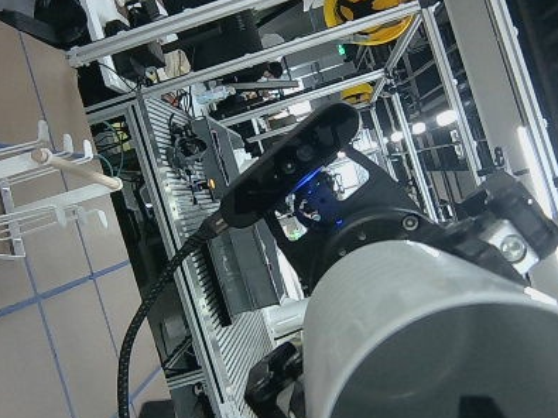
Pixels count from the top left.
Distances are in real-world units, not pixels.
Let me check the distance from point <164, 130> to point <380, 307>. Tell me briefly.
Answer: I'd say 2.067 meters.
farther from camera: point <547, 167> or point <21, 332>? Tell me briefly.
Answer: That would be point <547, 167>.
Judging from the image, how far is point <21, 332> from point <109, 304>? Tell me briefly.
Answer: Just about 0.347 meters.
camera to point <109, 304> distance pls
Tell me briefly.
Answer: Around 1.239 meters.
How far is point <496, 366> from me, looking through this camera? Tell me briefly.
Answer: Around 0.209 meters.
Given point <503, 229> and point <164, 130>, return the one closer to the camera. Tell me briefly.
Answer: That's point <503, 229>.
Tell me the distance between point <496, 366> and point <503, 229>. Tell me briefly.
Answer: Approximately 0.045 meters.
